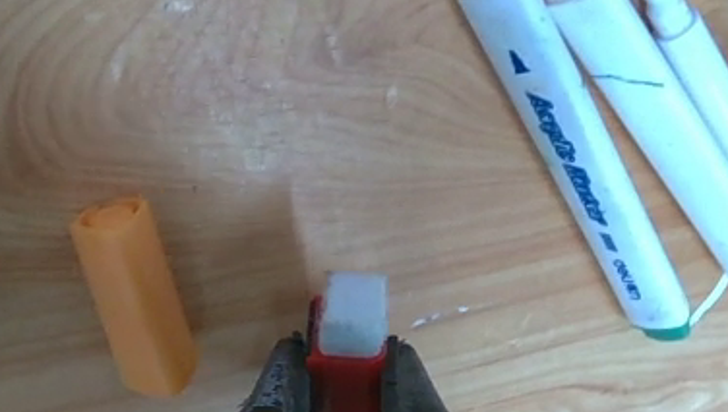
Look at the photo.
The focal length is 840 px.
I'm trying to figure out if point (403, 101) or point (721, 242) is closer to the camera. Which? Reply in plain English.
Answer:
It looks like point (403, 101) is nearer.
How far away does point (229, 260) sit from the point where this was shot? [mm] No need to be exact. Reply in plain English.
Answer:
Point (229, 260) sits about 141 millimeters away.
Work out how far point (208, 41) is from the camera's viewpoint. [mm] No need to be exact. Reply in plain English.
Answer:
128 millimeters from the camera.
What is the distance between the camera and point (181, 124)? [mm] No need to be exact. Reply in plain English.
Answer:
It's 130 millimeters away.
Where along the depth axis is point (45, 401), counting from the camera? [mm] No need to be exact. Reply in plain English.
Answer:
Looks like 135 millimeters.
